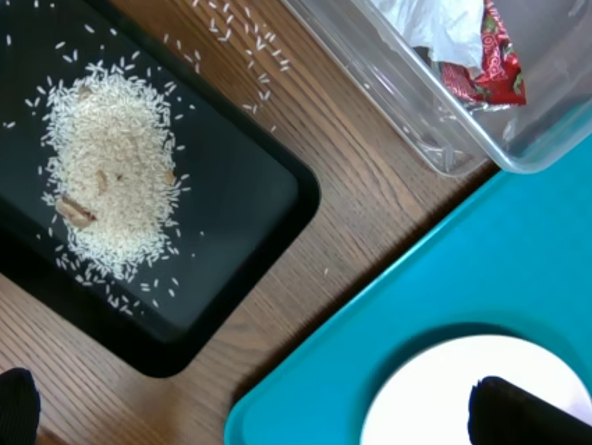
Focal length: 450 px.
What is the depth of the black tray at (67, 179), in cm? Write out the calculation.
Real size ≈ 20.6 cm
Opposite edges: (2, 272), (162, 47)
Size in the image = sqrt((162 - 2)^2 + (272 - 47)^2) = 276 px
Depth = focal length * real size / size in the image = 450 * 20.6 / 276 = 33.6 cm
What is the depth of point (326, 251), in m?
0.350
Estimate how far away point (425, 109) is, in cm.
32.1
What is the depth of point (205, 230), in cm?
34.3
